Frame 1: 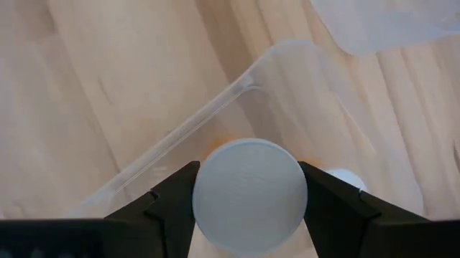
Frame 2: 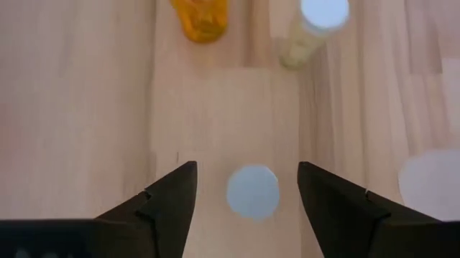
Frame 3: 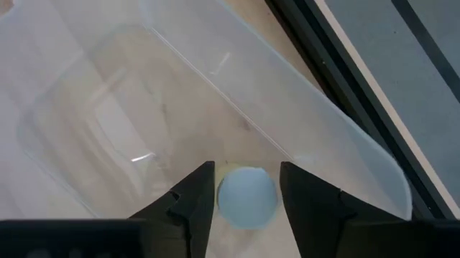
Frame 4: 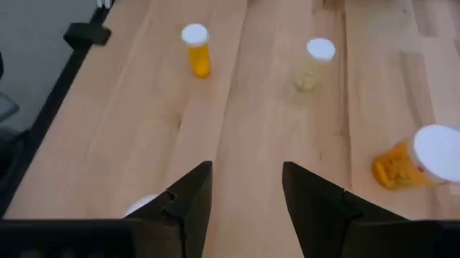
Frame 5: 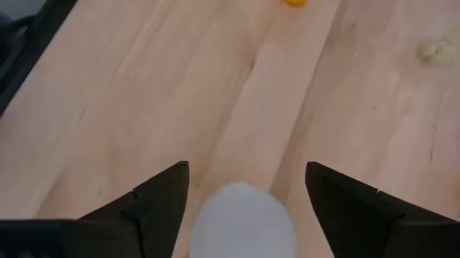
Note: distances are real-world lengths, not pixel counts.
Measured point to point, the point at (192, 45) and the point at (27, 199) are 15.6 cm apart.
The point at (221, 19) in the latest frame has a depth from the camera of 18.9 cm.
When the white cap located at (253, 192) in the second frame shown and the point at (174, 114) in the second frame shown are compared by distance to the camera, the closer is the white cap located at (253, 192) in the second frame shown.
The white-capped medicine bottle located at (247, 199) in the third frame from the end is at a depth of 9.4 cm.
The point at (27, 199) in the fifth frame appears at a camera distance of 15.2 cm.
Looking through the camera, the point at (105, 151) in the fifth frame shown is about 16.2 cm away.
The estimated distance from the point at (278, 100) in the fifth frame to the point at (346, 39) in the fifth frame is 8.2 cm.
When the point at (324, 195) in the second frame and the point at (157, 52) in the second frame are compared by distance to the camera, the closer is the point at (324, 195) in the second frame.
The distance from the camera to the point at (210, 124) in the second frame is 17.8 cm.
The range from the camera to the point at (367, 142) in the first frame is 22.4 cm.
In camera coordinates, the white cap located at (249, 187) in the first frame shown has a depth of 8.1 cm.
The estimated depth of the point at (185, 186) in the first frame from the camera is 7.9 cm.
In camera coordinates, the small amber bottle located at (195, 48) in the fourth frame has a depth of 23.9 cm.
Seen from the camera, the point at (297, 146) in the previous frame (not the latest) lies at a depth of 24.6 cm.
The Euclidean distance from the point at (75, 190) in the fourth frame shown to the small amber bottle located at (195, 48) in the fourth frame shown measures 18.7 cm.
